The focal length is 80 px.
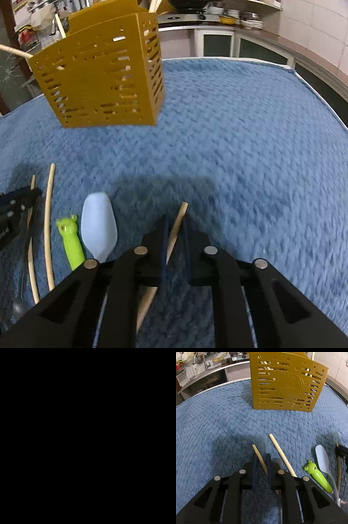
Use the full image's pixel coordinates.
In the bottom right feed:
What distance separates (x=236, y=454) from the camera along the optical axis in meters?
0.128

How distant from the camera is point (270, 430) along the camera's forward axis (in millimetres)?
150

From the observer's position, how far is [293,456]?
0.414 feet

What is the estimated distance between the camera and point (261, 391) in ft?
0.448

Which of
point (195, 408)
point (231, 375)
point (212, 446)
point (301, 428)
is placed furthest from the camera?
point (231, 375)

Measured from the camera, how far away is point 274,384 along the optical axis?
0.399 feet

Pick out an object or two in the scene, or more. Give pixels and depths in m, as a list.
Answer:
- yellow slotted utensil holder [288, 384]: 0.120 m
- wooden chopstick [259, 456]: 0.124 m
- blue fluffy mat [208, 431]: 0.149 m
- light blue spoon [322, 459]: 0.115 m
- green frog-handled utensil [317, 475]: 0.100 m

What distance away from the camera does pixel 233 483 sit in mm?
61

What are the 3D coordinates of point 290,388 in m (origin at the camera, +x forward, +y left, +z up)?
(0.129, -0.055, 0.094)

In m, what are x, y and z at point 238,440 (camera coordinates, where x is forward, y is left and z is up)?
(0.140, 0.042, -0.005)

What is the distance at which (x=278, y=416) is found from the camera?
0.547 ft

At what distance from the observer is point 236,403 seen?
0.620 feet

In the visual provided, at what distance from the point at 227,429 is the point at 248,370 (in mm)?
1045

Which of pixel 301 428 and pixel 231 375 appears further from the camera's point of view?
pixel 231 375

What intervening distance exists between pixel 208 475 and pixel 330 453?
240mm

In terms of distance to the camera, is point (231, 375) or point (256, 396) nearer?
point (256, 396)

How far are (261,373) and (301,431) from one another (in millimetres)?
132

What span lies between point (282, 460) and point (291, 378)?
14.2 centimetres
